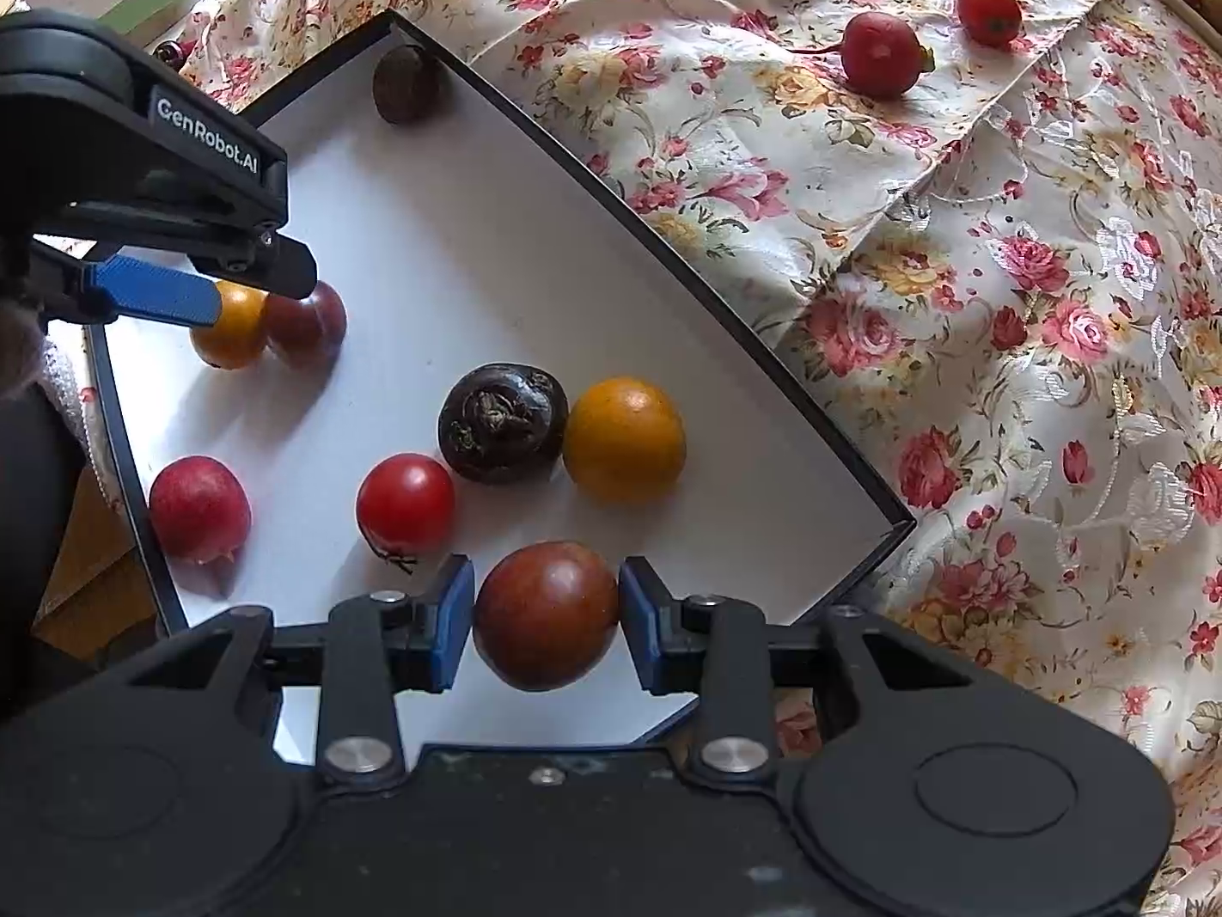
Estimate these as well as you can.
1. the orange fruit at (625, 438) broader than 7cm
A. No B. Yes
A
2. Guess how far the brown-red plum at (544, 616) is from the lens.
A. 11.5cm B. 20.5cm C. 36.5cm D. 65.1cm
A
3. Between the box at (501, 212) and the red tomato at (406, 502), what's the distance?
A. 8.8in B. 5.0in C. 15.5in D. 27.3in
B
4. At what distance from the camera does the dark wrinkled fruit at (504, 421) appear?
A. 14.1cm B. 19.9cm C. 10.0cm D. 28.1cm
B
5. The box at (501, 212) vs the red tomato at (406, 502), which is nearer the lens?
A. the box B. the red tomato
B
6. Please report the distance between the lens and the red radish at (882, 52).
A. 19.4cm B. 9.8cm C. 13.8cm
A
